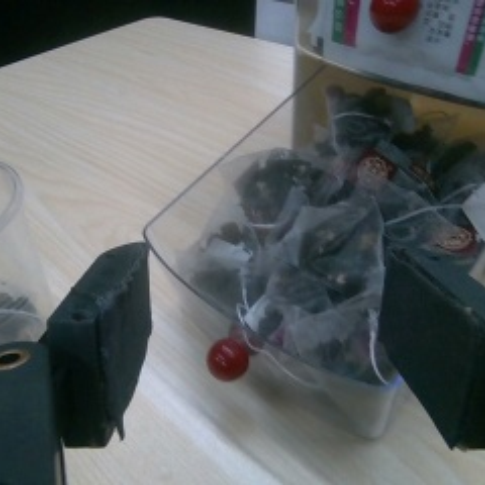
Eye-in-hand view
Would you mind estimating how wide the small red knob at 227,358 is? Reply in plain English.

The width across the small red knob at 227,358 works out to 17 millimetres.

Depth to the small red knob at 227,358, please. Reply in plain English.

Relative to the camera, the small red knob at 227,358 sits at a depth of 174 millimetres.

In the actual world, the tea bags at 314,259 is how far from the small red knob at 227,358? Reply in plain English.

The 3D distance between the tea bags at 314,259 and the small red knob at 227,358 comes to 54 millimetres.

